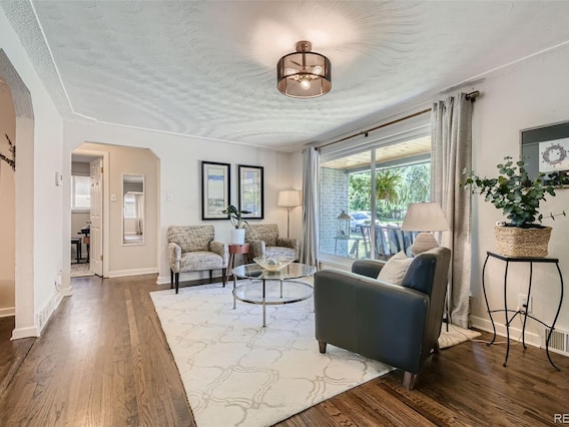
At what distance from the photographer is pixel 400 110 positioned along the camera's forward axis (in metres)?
3.49

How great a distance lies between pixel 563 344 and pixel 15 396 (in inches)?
150

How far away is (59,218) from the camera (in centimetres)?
367

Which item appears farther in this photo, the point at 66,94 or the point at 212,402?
the point at 66,94

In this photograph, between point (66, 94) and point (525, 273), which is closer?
point (525, 273)

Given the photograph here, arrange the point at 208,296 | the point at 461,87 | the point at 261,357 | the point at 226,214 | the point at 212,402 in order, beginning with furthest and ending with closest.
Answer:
the point at 226,214 > the point at 208,296 > the point at 461,87 > the point at 261,357 > the point at 212,402

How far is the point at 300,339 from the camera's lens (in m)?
2.52

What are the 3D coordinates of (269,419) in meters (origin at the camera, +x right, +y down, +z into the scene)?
(-0.07, 1.08, 1.55)

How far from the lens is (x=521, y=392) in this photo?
5.70 ft

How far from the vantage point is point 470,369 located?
2.01m

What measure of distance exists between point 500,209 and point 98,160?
19.6 feet

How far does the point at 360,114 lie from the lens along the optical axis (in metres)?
3.72

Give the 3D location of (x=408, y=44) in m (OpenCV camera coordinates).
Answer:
(0.93, -1.26, 2.15)

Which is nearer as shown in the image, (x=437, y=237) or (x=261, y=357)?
(x=261, y=357)

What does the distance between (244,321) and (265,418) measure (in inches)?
56.3

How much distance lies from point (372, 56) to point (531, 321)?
258 centimetres

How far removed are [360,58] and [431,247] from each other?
1.66 meters

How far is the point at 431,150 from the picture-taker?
311cm

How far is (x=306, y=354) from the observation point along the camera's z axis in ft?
7.38

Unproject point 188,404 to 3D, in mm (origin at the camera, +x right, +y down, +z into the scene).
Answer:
(-542, 1089, 1701)

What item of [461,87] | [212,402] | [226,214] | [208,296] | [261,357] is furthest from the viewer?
[226,214]

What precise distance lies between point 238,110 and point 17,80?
1.97 metres

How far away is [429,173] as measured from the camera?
3.40 metres
